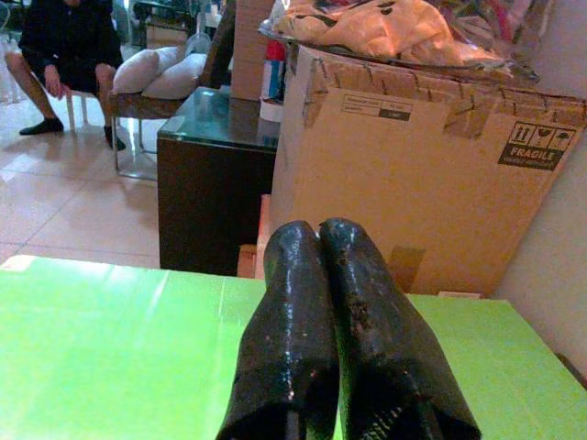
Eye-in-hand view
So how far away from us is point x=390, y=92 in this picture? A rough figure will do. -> That's 38 centimetres.
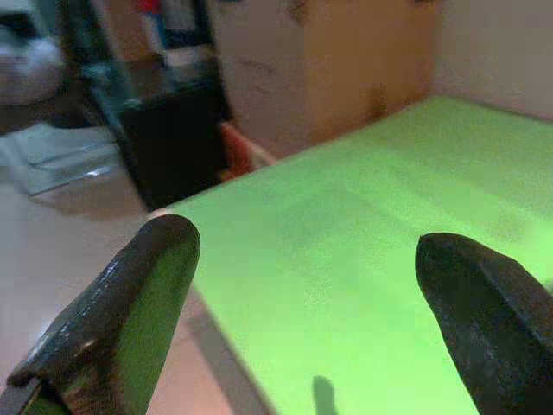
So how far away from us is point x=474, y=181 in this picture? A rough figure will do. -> That's 47 centimetres.
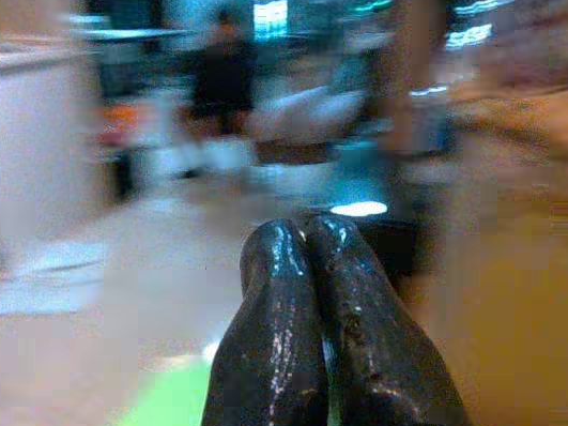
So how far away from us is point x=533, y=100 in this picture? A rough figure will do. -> That's 45 centimetres.
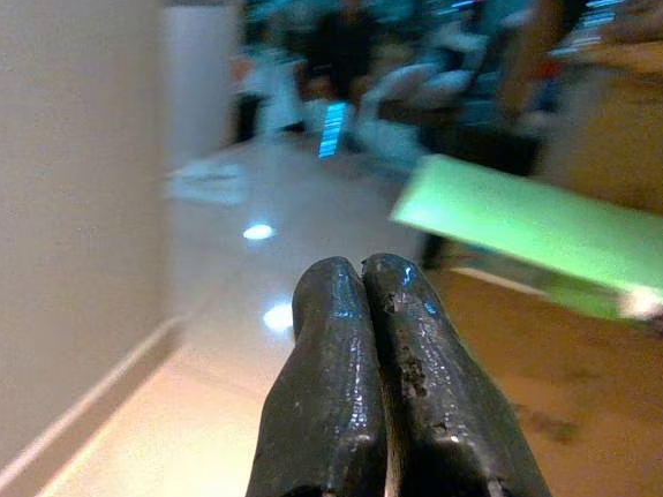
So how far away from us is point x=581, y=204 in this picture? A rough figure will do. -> That's 95 centimetres.
